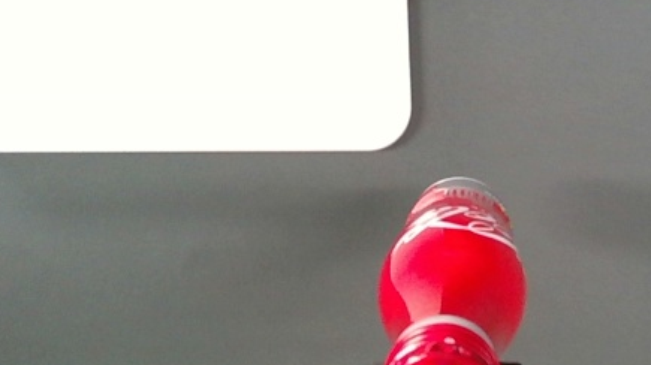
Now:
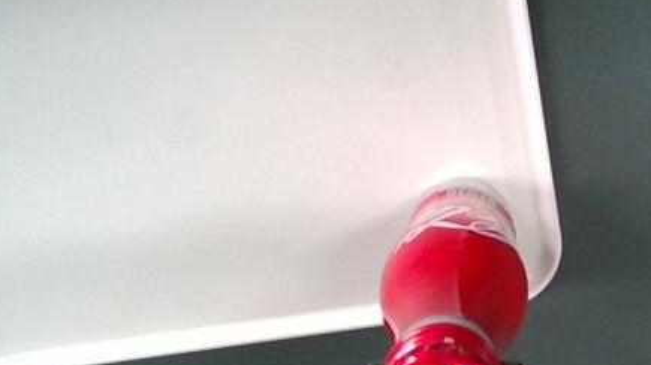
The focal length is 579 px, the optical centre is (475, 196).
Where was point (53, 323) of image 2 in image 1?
[50, 118]
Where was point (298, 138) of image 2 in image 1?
[240, 11]
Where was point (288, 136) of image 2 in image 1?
[233, 9]
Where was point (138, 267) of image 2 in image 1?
[117, 85]
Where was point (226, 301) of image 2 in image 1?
[176, 119]
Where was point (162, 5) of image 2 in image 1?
out of view
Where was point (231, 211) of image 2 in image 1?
[187, 55]
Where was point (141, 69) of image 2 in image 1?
out of view
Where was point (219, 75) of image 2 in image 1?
out of view
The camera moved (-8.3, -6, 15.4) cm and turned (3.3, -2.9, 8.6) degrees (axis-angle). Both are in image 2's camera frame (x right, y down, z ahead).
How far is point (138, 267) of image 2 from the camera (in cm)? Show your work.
Match in image 1: (117, 85)
Lens distortion: small
Without the rotation = (117, 85) rotated by (-3.3, 2.9, -8.6) degrees = (149, 172)
Parallax in y = 172 − 267 = -95 px
Pixels from centre = 172 − 196 = -24 px
Depth = (focal length × move down − pixels from centre × move ahead) ÷ parallax = (579 × (-6) − (-24) × 15.4) ÷ (-95) = (-3474 − (-369.6)) ÷ (-95) = -3104.4 ÷ (-95) = 32.7 cm
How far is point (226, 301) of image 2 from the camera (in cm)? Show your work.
Match in image 1: (176, 119)
Lens distortion: small
Without the rotation = (176, 119) rotated by (-3.3, 2.9, -8.6) degrees = (208, 196)
Parallax in y = 196 − 301 = -105 px
Pixels from centre = 196 − 196 = 0 px
Depth = (focal length × move down − pixels from centre × move ahead) ÷ parallax = (579 × (-6) − 0 × 15.4) ÷ (-105) = (-3474 − 0) ÷ (-105) = -3474 ÷ (-105) = 33.1 cm
